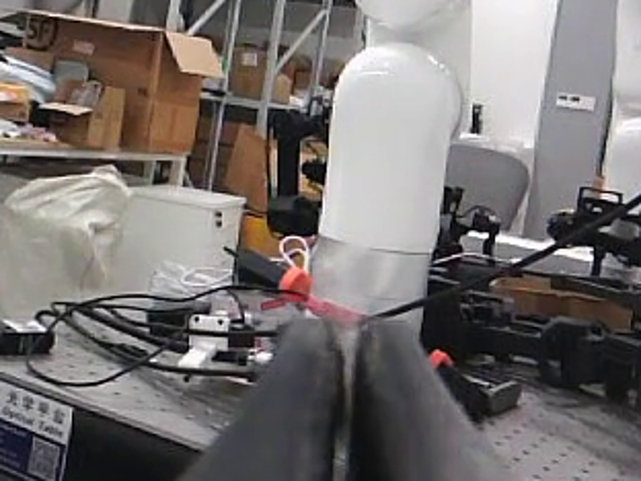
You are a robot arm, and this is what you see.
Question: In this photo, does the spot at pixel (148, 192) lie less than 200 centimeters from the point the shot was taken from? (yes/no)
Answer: no

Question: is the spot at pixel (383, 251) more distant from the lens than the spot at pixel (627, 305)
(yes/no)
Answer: no

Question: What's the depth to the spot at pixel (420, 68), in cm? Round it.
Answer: Looking through the camera, the spot at pixel (420, 68) is about 76 centimeters away.

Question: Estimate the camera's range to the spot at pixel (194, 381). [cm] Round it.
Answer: The range from the camera to the spot at pixel (194, 381) is 90 centimeters.

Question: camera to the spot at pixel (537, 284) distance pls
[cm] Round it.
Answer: From the lens, the spot at pixel (537, 284) is about 126 centimeters away.

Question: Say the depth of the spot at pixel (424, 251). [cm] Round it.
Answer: The depth at the spot at pixel (424, 251) is 79 centimeters.

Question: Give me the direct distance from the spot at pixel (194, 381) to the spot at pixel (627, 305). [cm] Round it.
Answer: Straight-line distance, the spot at pixel (194, 381) to the spot at pixel (627, 305): 47 centimeters.

